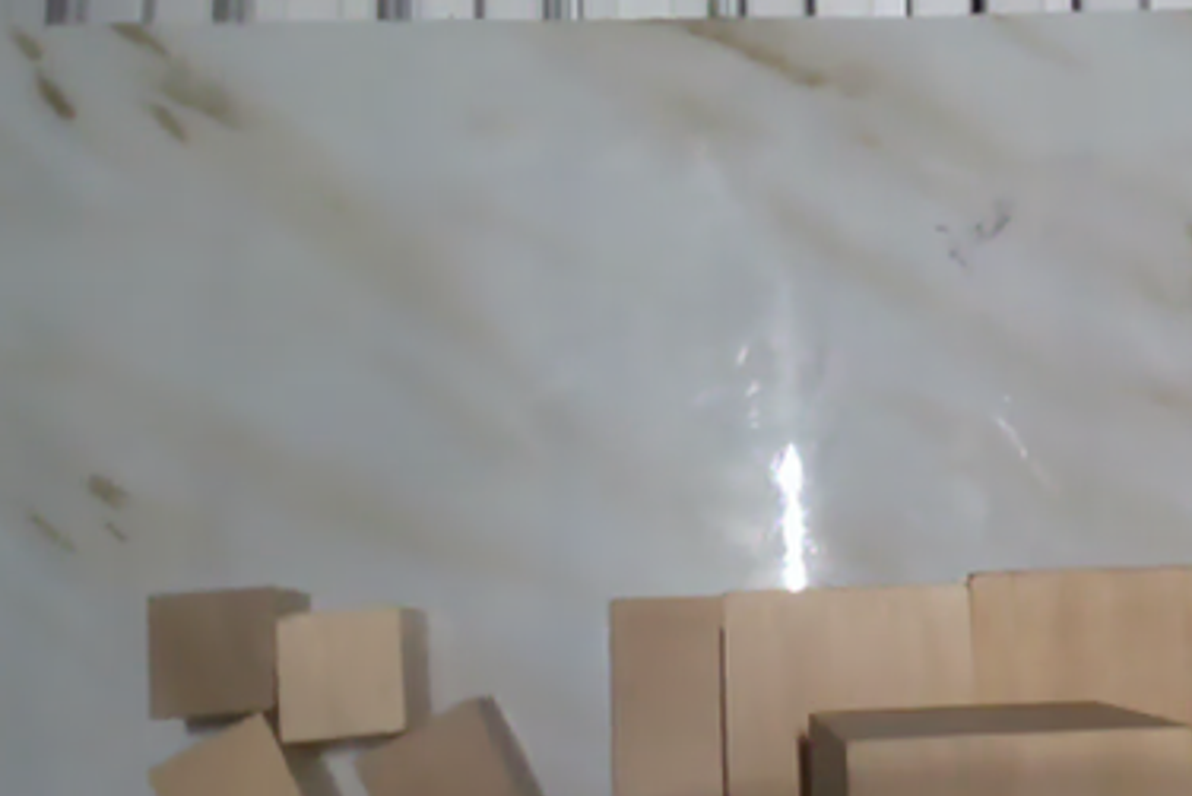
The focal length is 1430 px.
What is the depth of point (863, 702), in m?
0.27
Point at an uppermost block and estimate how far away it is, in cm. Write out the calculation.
Location: (210, 626)
Endpoints: (229, 591), (229, 715)
Size in pixels = 715 - 591 = 124 px
True size ≈ 2.9 cm
Distance from the camera = focal length * true size / size in pixels = 1430 * 2.9 / 124 = 33.4 cm
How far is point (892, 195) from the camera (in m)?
0.39
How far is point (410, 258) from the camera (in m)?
0.38
